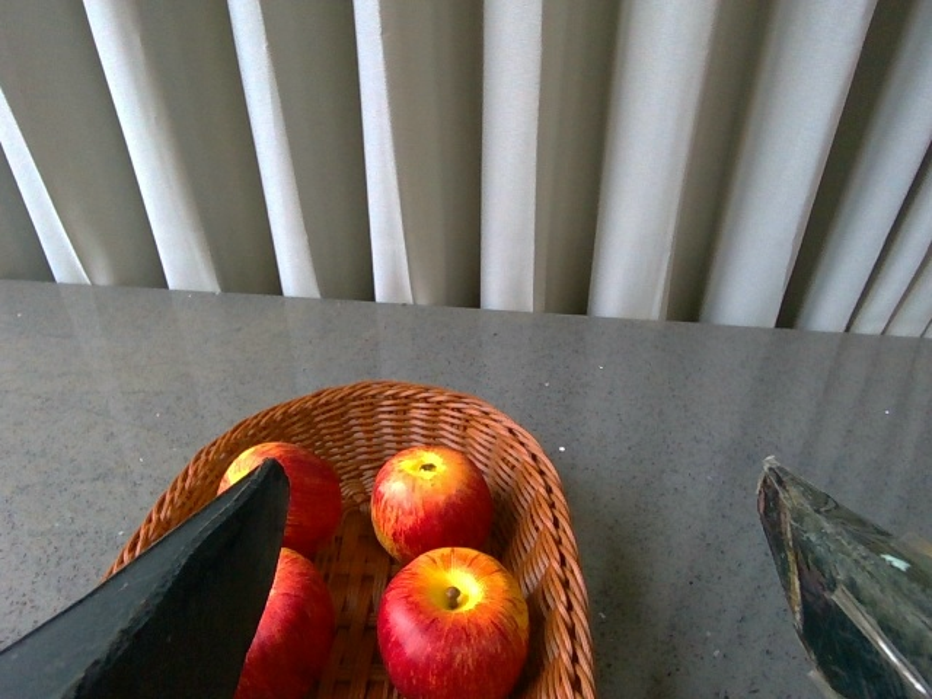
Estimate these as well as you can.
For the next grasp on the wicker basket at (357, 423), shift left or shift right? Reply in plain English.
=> Hmm, left.
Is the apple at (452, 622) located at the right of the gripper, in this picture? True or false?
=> False
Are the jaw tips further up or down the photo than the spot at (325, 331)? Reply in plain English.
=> The jaw tips are further down in the photo.
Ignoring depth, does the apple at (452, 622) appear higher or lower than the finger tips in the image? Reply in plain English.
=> In the image, the apple at (452, 622) appears lower than the finger tips.
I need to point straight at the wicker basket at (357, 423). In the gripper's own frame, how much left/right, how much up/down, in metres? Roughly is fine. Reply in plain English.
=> It's 0.09 meters to the left and 0.18 meters down in the gripper's frame.
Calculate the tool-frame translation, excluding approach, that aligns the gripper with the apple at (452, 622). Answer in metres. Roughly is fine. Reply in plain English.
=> In the gripper's own frame, pointing the fingers straight at the apple at (452, 622) calls for a shift of 0.01 meters to the left and 0.16 meters down.
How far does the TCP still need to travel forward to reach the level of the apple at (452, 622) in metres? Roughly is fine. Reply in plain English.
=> That'd be 0.08 meters.
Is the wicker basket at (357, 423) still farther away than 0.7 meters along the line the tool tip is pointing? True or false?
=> False
